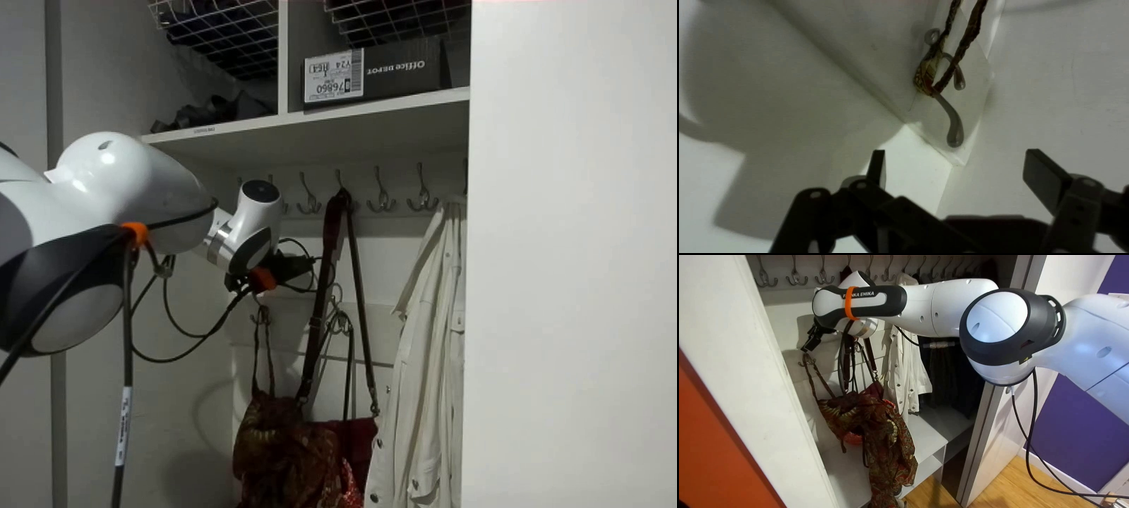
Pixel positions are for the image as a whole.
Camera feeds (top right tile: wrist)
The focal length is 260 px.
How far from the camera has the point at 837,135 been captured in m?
0.19

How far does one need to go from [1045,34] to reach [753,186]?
1.152 ft

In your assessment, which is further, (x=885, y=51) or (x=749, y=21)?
(x=885, y=51)

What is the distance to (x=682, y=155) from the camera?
12.5cm

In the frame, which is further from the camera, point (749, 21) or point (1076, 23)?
point (1076, 23)

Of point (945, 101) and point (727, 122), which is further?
point (945, 101)

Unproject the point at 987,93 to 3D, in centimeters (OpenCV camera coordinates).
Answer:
(10.4, -4.4, 33.0)

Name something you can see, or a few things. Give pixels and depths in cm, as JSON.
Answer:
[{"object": "curved silver-grey metal hook", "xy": [956, 129], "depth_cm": 17.8}]

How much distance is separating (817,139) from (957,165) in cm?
18.2

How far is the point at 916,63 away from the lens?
22.3 cm

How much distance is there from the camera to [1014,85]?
31.7cm

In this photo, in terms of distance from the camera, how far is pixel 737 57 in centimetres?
13.9

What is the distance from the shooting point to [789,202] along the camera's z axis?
0.17 meters

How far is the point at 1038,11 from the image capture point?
0.35 meters

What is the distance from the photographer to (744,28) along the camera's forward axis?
5.54 inches

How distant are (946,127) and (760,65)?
178mm

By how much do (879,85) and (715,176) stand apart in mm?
116

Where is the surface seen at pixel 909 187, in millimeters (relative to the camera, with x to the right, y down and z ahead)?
(3, 60, 257)
